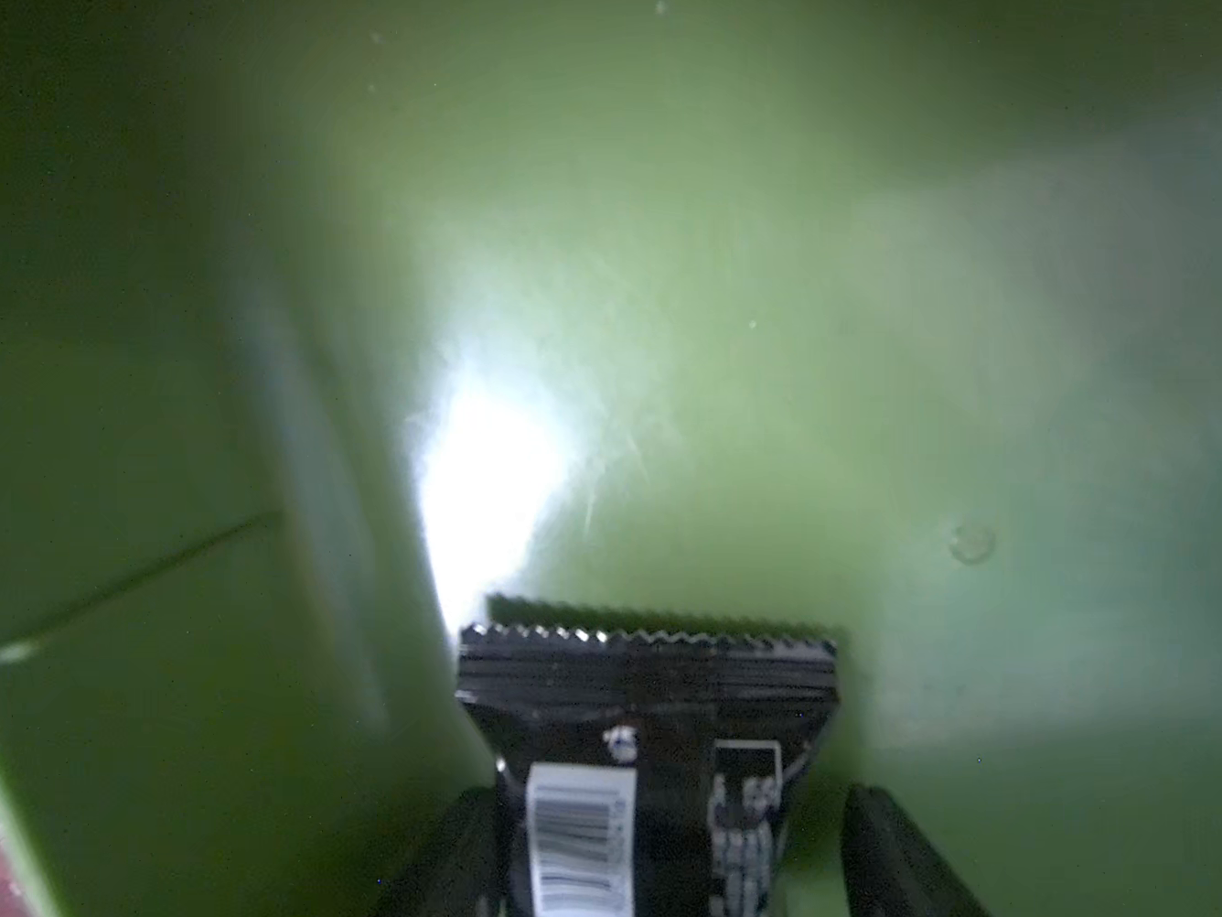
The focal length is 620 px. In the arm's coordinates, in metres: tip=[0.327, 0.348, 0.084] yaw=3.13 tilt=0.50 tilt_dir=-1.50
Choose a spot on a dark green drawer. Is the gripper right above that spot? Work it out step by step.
Dark green drawer: at (1042, 400)
Spot straight below the gripper: (673, 820)
Error right in the picture ≈ 0.050 m
Error up in the picture ≈ 0.059 m
Picture right, in the arm's axes = (cos(yaw), sin(yaw)) = (cos(3.13), sin(3.13)) = (-1.000, 0.012)
Picture up, in the arm's axes = (-sin(yaw), cos(yaw)) = (-0.012, -1.000)
Move = error right × picture right + error up × picture up = 0.050 × (-1.000, 0.012) + 0.059 × (-0.012, -1.000) = (-0.051, -0.058) m
New position = tip + move = (0.327, 0.348) + (-0.051, -0.058) = (0.276, 0.290) m
Distance to move = √((-0.051)² + (-0.058)²) = 0.077 m
Lined up (within 0.02 m)? 0.077 ≥ 0.02, so no
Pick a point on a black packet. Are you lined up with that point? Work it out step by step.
Black packet: at (641, 829)
Spot straight below the gripper: (673, 820)
Error right in the picture ≈ -0.004 m
Error up in the picture ≈ 0.005 m
Picture right, in the arm's axes = (cos(yaw), sin(yaw)) = (cos(3.13), sin(3.13)) = (-1.000, 0.012)
Picture up, in the arm's axes = (-sin(yaw), cos(yaw)) = (-0.012, -1.000)
Move = error right × picture right + error up × picture up = -0.004 × (-1.000, 0.012) + 0.005 × (-0.012, -1.000) = (0.004, -0.005) m
New position = tip + move = (0.327, 0.348) + (0.004, -0.005) = (0.331, 0.343) m
Distance to move = √(0.004² + (-0.005)²) = 0.006 m
Lined up (within 0.02 m)? 0.006 < 0.02, so yes
